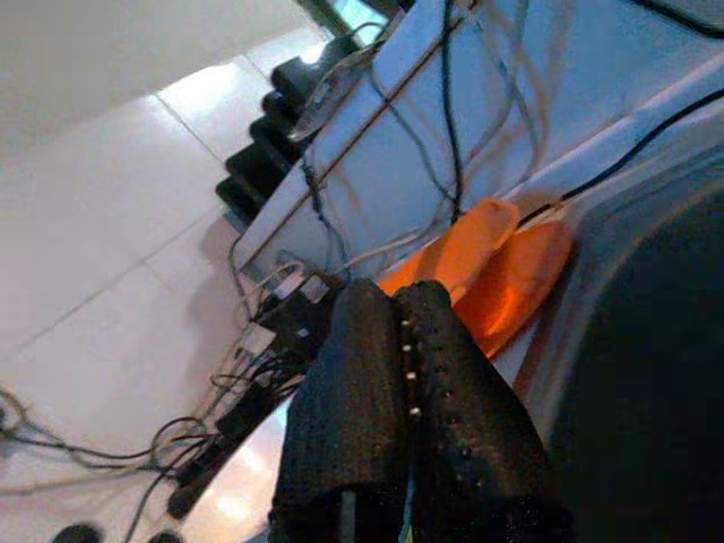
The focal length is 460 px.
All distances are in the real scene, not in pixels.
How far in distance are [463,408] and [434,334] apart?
1.5 centimetres

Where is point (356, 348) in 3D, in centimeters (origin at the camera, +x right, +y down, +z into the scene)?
(0.0, 1.4, 7.1)

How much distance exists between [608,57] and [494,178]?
0.153 m

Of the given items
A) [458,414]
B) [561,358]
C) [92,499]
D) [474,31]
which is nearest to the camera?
[458,414]

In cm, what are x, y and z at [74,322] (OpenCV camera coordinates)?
(-46.2, 10.4, 72.8)

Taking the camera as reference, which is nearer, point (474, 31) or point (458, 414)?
point (458, 414)

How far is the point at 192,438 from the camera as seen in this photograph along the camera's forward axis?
72.1 cm

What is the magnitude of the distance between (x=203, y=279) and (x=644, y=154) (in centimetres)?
72.8

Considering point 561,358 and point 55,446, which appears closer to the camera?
point 561,358

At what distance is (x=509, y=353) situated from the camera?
0.303 metres

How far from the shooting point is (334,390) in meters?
0.065

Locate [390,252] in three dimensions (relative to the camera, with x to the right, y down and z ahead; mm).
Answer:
(46, -10, 627)

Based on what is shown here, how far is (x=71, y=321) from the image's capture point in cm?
72.7

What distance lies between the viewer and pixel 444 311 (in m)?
0.080

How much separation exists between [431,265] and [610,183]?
0.174 meters

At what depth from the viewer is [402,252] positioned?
61.1 centimetres

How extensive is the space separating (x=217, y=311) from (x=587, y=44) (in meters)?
0.714

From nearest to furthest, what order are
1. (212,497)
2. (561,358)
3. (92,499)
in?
(561,358) → (212,497) → (92,499)

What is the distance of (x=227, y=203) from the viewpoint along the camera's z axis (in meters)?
0.840

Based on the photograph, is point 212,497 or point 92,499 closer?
point 212,497

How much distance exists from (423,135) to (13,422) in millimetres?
697

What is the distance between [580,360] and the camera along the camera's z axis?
10.22 inches

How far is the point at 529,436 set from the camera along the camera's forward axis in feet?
0.202
